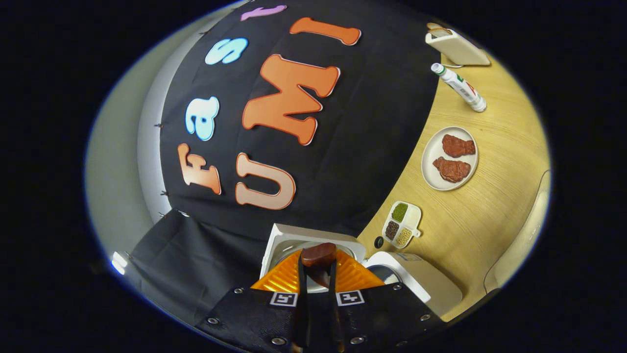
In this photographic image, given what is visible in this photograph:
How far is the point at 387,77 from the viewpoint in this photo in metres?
0.444

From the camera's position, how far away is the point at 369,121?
1.805 feet

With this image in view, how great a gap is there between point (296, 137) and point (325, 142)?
0.120 m

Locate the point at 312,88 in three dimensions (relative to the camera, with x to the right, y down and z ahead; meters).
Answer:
(-0.014, -0.384, 0.490)

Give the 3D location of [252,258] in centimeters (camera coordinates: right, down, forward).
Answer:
(-36.9, 51.4, 73.3)

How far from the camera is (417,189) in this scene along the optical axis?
0.470 meters

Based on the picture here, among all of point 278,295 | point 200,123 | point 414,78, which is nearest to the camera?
point 278,295

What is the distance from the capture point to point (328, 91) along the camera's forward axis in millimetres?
496

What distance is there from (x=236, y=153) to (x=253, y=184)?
0.621 ft

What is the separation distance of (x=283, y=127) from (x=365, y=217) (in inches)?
26.80

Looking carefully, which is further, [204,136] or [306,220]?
[306,220]

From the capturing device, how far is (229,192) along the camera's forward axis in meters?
0.751

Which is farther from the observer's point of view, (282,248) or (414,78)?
(414,78)

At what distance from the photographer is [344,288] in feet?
0.234

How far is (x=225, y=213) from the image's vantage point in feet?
2.742

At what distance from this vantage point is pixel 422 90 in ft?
1.479

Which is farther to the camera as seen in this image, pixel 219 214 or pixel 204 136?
pixel 219 214

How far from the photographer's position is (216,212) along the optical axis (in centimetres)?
83.3

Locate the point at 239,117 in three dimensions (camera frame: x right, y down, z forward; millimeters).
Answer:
(-323, -294, 548)

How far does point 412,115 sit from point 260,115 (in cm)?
63.0

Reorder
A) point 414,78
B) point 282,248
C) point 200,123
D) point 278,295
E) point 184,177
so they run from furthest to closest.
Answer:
point 184,177, point 200,123, point 414,78, point 282,248, point 278,295

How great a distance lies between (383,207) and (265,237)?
28.48 inches

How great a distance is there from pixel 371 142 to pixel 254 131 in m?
0.483
